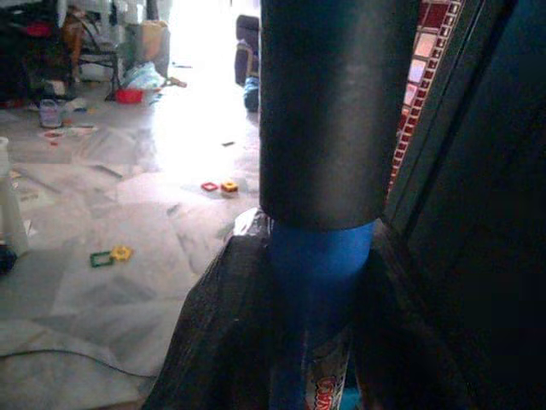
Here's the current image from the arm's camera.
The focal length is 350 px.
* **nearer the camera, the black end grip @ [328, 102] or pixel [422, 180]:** The black end grip @ [328, 102].
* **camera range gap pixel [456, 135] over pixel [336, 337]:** 27.2 in.
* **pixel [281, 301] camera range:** 2.9 in.
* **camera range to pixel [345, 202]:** 2.4 in.
